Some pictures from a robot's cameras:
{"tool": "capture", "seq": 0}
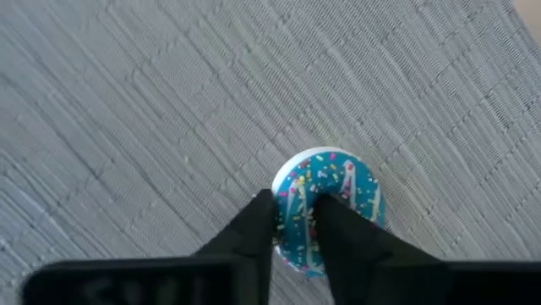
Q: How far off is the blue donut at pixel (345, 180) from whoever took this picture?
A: The blue donut at pixel (345, 180) sits about 10.3 centimeters away.
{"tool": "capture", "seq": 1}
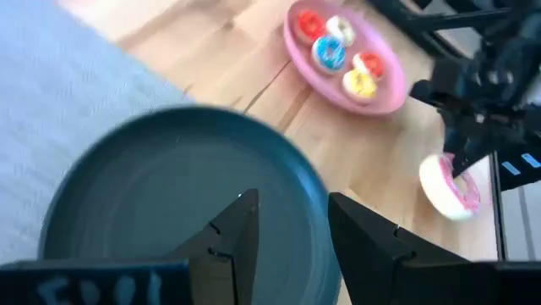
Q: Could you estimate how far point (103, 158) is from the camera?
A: Its depth is about 17.9 centimeters.
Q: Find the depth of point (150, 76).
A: 24.3 centimeters from the camera.
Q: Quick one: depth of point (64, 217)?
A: The depth is 15.6 centimeters.
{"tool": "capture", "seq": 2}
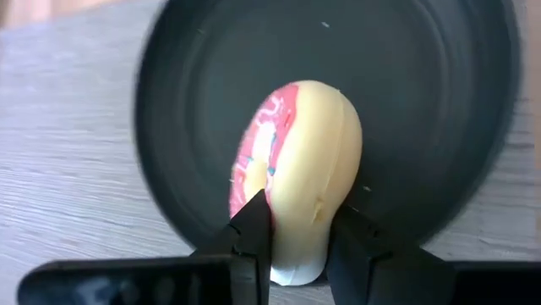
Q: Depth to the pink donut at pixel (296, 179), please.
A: Maybe 8.1 centimeters.
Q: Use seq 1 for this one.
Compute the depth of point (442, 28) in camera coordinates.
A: That's 50.6 centimeters.
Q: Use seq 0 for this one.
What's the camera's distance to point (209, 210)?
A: The camera is 11.0 centimeters from point (209, 210).
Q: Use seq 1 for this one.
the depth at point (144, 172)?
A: 19.6 centimeters from the camera.
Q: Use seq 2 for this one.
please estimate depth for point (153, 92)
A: Somewhere near 18.3 centimeters.
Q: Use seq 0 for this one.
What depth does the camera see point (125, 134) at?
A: It's roughly 10.4 centimeters from the lens.
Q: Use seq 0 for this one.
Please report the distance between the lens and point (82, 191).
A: Close to 10.2 centimeters.
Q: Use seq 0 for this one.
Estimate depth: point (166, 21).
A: Roughly 10.6 centimeters from the viewpoint.
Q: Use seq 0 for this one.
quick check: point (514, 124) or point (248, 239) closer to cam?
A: Point (248, 239), it seems.
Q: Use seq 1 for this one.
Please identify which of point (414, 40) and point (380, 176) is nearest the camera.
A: Point (380, 176) is closer to the camera.
